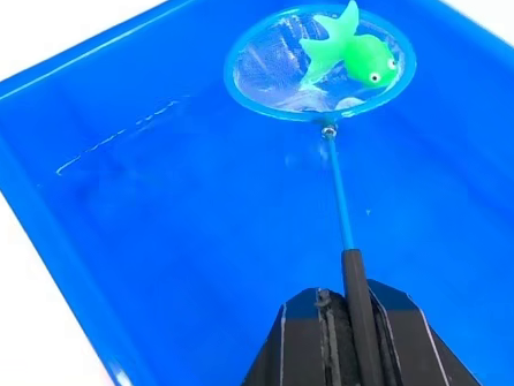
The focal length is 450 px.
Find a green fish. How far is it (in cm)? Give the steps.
Position in the image: (368, 58)
Edge pixels: (301, 43), (385, 43)
Span in pixels = 385 − 301 = 84 px
Real span ≈ 3.3 cm
Distance from the camera = focal length × real span ÷ span in pixels = 450 × 3.3 ÷ 84 = 17.7 cm
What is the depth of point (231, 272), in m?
0.21
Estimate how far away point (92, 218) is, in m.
0.23
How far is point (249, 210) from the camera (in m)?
0.22
